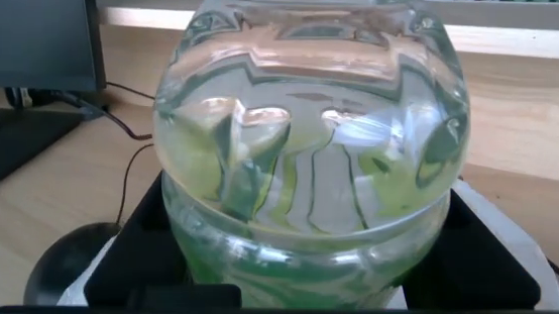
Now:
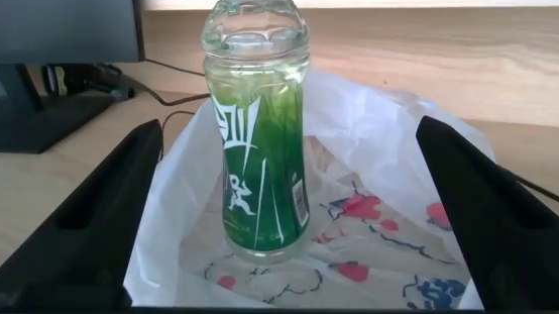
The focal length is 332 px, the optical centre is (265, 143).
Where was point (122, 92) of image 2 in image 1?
[94, 109]
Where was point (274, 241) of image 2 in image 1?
out of view
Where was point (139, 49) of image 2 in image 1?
[97, 76]
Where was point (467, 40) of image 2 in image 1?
[507, 79]
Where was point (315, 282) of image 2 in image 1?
out of view
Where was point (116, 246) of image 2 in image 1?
on the gripper
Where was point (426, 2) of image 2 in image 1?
[466, 43]
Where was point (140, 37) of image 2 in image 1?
[99, 60]
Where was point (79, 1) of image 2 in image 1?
[22, 12]
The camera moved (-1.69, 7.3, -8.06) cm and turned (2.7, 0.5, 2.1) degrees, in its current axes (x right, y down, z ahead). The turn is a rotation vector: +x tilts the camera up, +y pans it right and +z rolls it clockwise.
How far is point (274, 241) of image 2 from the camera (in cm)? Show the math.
In image 1: out of view, so can't triangulate
Depth by eye ≈ 24.8 cm
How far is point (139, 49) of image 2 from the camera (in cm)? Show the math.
In image 1: (97, 76)
Lens distortion: small
Corrected for the turn = (97, 76) rotated by (-2.7, -0.5, -2.1) degrees = (93, 98)
Parallax in y = 98 − 49 = 49 px
Pixels from centre = 98 − 143 = -45 px
Depth = (focal length × move down − pixels from centre × move ahead) / parallax = (332 × 7.3 − (-45) × (-8.06)) / 49 = (2423.6 − 362.7) / 49 = 2060.9 / 49 = 42.1 cm
